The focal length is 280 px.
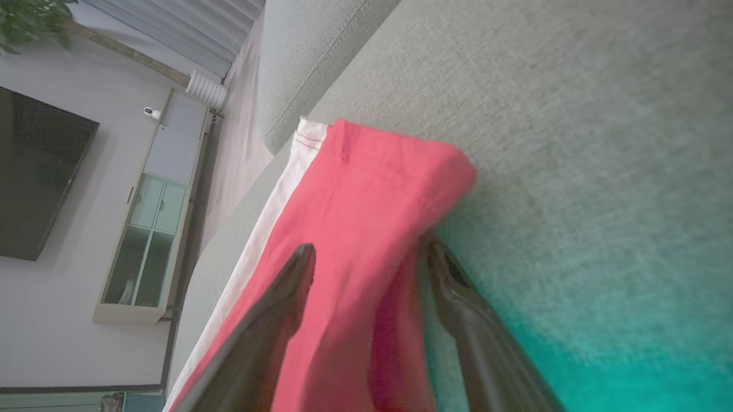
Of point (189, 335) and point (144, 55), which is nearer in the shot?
point (189, 335)

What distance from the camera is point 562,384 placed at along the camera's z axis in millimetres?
65

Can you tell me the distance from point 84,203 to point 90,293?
0.679 metres

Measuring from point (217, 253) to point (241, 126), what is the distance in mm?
2111

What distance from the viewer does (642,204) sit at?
0.202 ft

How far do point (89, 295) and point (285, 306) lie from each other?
2511 millimetres

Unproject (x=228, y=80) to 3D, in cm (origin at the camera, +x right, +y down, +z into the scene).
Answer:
(-165.5, -176.4, 331.8)

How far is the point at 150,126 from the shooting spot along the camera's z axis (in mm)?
2582

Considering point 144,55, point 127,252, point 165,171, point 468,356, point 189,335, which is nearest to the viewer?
point 468,356

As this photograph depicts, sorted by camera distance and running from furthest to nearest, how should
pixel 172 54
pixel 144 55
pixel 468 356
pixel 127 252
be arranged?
pixel 172 54, pixel 144 55, pixel 127 252, pixel 468 356

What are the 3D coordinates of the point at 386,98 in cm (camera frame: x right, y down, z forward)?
(1.1, -7.0, 15.2)

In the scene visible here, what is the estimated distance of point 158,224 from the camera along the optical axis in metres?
1.981

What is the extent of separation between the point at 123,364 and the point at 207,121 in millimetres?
2125

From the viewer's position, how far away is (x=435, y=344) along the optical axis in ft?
0.311

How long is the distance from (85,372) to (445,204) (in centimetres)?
246.9

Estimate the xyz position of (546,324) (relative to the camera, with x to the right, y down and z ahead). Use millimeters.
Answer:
(45, 24, 70)

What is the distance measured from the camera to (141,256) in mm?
1858

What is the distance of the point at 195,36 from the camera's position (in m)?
3.162

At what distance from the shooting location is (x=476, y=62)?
0.109m

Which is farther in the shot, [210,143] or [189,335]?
[210,143]

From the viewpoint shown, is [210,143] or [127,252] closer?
[127,252]

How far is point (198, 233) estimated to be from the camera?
2.258m

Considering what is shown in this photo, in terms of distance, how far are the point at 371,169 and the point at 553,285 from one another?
73mm
